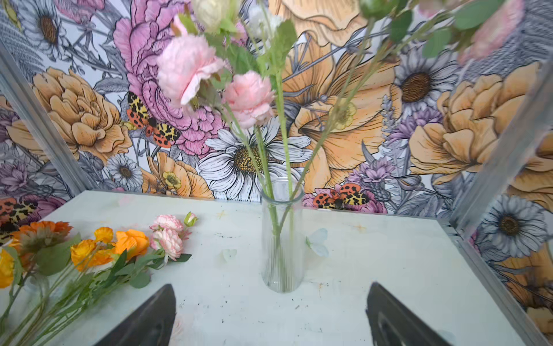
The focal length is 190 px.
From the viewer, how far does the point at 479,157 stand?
441 mm

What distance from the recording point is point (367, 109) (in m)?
0.428

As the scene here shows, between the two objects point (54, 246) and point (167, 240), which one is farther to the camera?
point (54, 246)

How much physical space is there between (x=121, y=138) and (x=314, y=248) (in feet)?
2.066

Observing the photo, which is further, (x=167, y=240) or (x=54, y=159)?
(x=54, y=159)

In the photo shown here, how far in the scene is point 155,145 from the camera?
0.577m

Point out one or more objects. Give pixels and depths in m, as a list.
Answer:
- loose flowers (98,257): 0.440 m
- vase (282,236): 0.316 m

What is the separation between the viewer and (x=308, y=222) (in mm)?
520

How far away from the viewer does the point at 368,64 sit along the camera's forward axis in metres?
0.386

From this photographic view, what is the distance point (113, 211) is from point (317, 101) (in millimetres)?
653

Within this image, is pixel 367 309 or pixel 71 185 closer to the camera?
pixel 367 309

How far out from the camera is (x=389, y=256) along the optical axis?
429 millimetres

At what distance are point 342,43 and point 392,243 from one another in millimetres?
421

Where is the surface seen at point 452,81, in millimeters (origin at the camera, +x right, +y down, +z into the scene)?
(354, -186, 378)

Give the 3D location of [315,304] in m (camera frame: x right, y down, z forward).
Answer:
(0.082, 0.208, 0.358)

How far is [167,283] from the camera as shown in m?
0.400

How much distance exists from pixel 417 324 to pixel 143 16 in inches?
23.75

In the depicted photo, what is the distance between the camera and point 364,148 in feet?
1.554
